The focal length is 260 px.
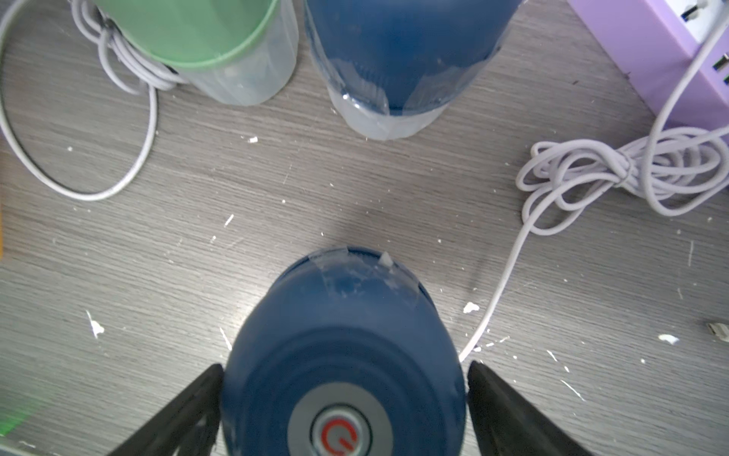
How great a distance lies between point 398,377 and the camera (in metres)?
0.070

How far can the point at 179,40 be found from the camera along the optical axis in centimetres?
11.0

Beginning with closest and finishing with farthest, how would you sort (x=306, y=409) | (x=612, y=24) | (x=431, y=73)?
(x=306, y=409), (x=431, y=73), (x=612, y=24)

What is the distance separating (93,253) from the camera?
193 millimetres

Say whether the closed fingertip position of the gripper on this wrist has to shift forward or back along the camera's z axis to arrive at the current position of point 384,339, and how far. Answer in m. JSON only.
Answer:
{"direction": "back", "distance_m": 0.024}

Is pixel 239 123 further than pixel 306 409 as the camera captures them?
Yes

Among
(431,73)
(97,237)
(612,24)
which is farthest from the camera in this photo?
(97,237)

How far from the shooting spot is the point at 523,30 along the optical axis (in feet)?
0.575

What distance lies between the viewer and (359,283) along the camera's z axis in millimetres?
80

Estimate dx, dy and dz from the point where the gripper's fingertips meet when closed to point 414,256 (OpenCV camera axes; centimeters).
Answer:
(4.4, -3.3, 8.6)

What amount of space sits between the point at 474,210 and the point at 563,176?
5.6 centimetres

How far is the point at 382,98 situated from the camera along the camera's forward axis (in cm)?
10.9

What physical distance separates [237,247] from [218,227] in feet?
0.066

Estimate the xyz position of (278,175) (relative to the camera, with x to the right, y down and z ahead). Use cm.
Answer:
(-5.3, -3.7, 18.5)

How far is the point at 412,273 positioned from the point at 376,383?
107 mm

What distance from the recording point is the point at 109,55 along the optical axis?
0.189 m

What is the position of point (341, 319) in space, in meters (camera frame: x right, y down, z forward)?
(-0.003, 0.024, 0.073)

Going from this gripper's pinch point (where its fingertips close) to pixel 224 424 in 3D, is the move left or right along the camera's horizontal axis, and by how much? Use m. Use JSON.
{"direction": "left", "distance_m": 0.038}

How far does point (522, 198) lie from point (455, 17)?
0.463ft

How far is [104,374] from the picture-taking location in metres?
0.194

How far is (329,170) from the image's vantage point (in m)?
0.183

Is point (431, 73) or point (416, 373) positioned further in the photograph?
point (431, 73)

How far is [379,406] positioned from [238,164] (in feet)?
0.566

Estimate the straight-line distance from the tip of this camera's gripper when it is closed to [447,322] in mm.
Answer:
110

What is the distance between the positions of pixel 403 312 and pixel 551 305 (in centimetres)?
16.2

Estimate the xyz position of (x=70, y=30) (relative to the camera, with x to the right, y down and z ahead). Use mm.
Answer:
(-209, -139, 190)

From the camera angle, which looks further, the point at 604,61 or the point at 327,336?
the point at 604,61
